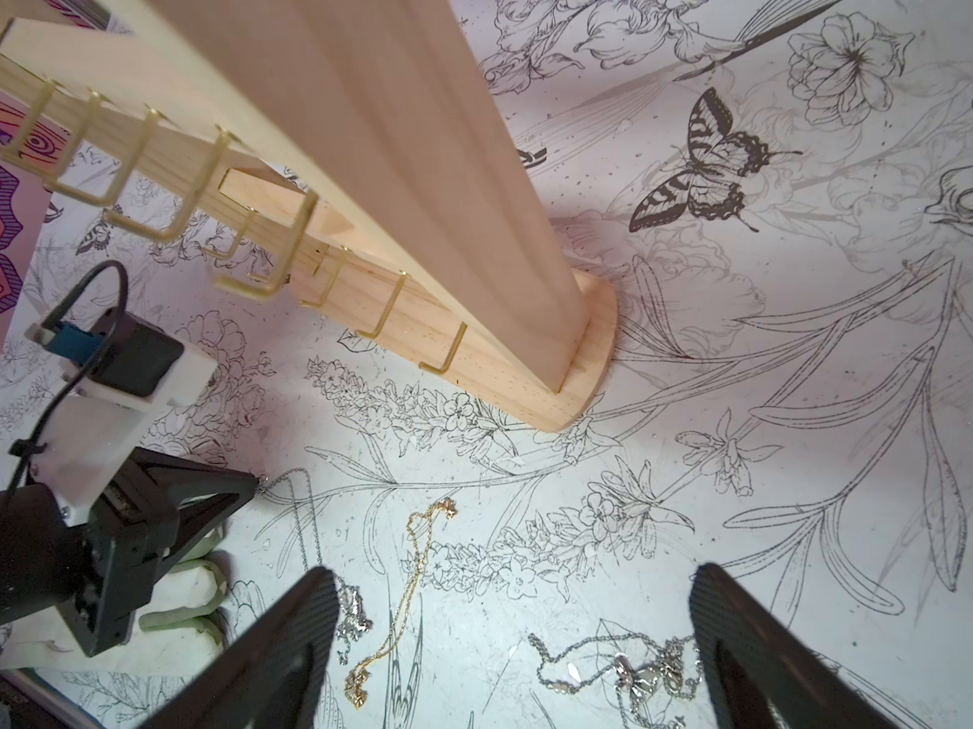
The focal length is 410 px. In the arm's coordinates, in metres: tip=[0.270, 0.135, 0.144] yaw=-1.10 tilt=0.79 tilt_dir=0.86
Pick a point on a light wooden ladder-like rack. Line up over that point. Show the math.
Light wooden ladder-like rack: at (341, 89)
Where the gripper would land: (606, 523)
Gap right in the image ≈ -0.007 m
Gap up in the image ≈ 0.081 m
Image right, in the arm's axes = (cos(yaw), sin(yaw)) = (cos(-1.10), sin(-1.10)) = (0.454, -0.891)
Image up, in the arm's axes = (-sin(yaw), cos(yaw)) = (0.891, 0.454)
Move = gap right * image right + gap up * image up = -0.007 * (0.454, -0.891) + 0.081 * (0.891, 0.454) = (0.069, 0.043) m
Target = tip + move = (0.270, 0.135) + (0.069, 0.043) = (0.339, 0.178) m
Distance to move = sqrt(0.069^2 + 0.043^2) = 0.081 m
Lined up before moving (within 0.02 m)? 0.081 >= 0.02, so no
